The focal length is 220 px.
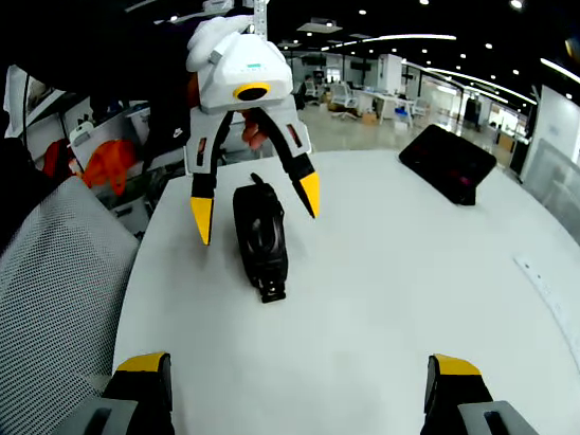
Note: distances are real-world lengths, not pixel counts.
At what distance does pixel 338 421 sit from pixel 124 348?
0.734 ft

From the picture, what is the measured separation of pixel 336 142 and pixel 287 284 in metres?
2.738

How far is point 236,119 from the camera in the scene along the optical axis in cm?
123.8

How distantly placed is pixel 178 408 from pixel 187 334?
76 mm

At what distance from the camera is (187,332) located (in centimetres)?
18.5

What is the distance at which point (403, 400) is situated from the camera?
0.118 meters

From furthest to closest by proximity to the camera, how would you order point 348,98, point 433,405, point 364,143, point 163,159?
point 348,98 > point 364,143 > point 163,159 > point 433,405

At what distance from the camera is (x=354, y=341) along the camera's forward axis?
17.3cm

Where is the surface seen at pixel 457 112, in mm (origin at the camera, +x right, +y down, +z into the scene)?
(4113, -2821, 4037)

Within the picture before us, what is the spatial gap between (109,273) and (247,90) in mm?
292

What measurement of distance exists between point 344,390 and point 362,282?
0.119 m

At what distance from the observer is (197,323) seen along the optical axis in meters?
0.195

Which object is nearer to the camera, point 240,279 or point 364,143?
point 240,279

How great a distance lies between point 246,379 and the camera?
149 millimetres

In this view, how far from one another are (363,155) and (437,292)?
42.6 centimetres

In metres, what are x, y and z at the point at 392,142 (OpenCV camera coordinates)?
(1.421, -1.104, 2.835)

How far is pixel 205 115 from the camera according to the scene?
0.600 feet

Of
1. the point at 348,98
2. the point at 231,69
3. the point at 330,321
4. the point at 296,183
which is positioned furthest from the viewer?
the point at 348,98

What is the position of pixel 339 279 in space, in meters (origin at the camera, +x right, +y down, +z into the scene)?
(0.054, 0.068, 0.234)

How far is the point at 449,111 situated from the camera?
13.384 feet

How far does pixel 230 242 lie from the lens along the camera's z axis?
11.56 inches

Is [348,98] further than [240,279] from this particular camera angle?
Yes

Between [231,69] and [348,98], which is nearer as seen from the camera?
[231,69]
